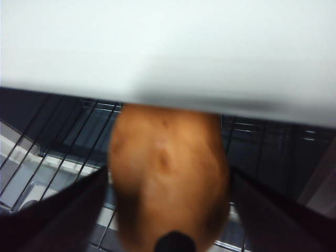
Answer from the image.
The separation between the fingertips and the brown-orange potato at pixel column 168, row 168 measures 0.037 metres.
